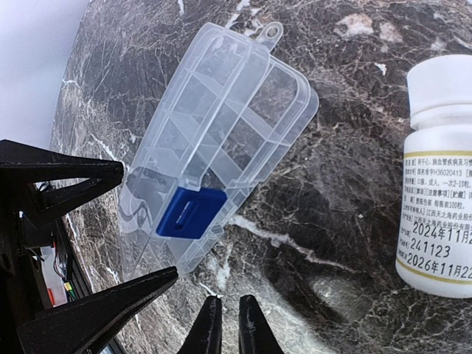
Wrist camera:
Prompt: Suppose the photo fades out column by column, beginning on the right. Is the white cap seen at 439,81 gone before the middle of the picture?
Response: yes

Prompt: For a viewer looking at a mirror reflection of this photo, which item sits on the left-hand side, the blue latch seen at 192,209 or the white pill bottle seen at 435,237?
Response: the white pill bottle

Prompt: If this photo were flipped left to right, would the blue latch seen at 192,209 appear to the left or right of the white cap seen at 439,81?
Response: right

Prompt: Treating the picture as a map oriented with north at the top, which is further south: the white cap seen at 439,81 or the white pill bottle seen at 435,237?
Response: the white pill bottle

